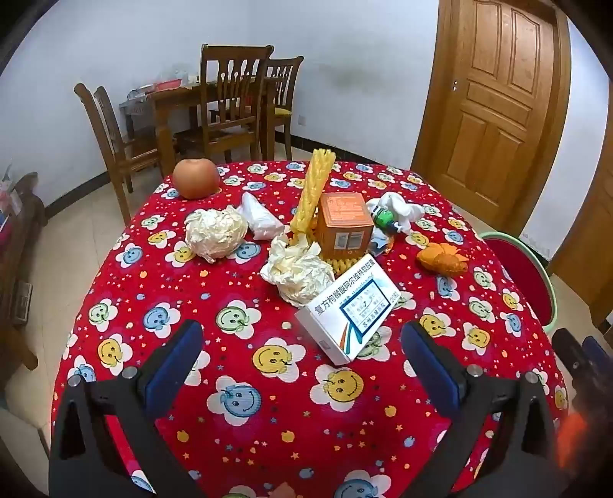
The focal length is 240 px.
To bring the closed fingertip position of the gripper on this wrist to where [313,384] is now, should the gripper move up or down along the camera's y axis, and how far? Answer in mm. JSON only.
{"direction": "down", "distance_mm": 60}

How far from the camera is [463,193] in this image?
152.0 centimetres

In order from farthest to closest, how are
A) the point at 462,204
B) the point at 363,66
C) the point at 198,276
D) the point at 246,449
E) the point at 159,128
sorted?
the point at 462,204 → the point at 363,66 → the point at 159,128 → the point at 198,276 → the point at 246,449

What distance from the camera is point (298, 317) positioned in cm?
15.9

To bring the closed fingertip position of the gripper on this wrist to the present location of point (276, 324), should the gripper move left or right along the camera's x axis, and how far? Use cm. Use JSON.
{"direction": "left", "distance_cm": 2.3}

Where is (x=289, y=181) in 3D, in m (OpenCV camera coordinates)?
(-0.024, -0.122, 0.389)

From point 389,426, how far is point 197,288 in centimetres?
20.6

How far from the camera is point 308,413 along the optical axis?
13.5 cm

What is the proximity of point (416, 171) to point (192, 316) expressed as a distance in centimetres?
177.7

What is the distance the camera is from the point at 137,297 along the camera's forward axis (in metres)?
0.191

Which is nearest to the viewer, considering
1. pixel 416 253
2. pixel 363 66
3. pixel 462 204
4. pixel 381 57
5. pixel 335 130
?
pixel 416 253

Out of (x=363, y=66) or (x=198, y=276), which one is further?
(x=363, y=66)

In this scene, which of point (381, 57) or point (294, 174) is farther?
point (381, 57)

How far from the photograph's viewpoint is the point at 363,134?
1.701m

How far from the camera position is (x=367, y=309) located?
17.1 centimetres

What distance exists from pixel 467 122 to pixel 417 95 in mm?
441

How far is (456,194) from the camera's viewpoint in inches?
61.92

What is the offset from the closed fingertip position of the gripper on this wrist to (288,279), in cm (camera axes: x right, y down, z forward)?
(-1.2, -1.4, 5.4)

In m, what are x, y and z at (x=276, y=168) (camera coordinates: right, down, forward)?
(-0.053, -0.162, 0.430)

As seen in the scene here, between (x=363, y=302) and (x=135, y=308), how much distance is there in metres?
0.210

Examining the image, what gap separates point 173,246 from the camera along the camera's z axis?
25.2 cm

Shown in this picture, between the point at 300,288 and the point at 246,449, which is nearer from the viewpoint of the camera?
the point at 246,449

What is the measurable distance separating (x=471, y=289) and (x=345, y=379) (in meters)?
0.191

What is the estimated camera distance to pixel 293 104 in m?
1.965

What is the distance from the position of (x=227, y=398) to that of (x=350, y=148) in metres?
2.033

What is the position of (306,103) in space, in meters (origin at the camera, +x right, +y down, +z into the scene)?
(0.026, -1.388, 1.869)

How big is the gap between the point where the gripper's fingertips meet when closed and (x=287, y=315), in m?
0.071
